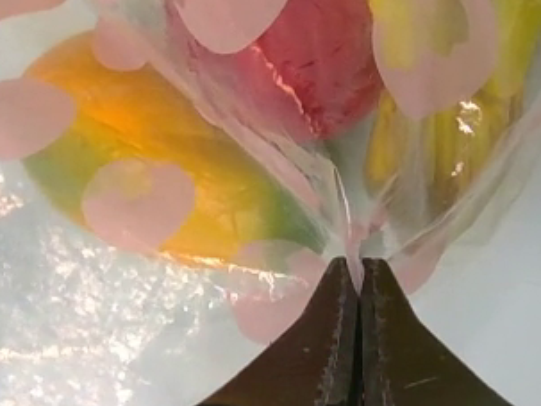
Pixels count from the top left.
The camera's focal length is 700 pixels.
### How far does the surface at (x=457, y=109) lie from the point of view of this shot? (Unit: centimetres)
The z-distance from the camera to the surface at (x=457, y=109) is 17.5 cm.

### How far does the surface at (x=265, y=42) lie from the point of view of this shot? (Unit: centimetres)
The z-distance from the camera to the surface at (x=265, y=42) is 18.2 cm.

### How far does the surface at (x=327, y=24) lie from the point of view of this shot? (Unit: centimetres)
The z-distance from the camera to the surface at (x=327, y=24) is 17.6 cm.

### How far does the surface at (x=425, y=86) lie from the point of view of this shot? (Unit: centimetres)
The z-distance from the camera to the surface at (x=425, y=86) is 17.3 cm.

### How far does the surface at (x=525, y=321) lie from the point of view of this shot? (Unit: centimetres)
The z-distance from the camera to the surface at (x=525, y=321) is 23.1 cm.

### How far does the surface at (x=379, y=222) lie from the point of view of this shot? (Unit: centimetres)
The z-distance from the camera to the surface at (x=379, y=222) is 17.4 cm.

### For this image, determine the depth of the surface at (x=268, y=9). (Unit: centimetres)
The surface at (x=268, y=9) has a depth from the camera of 18.1 cm.

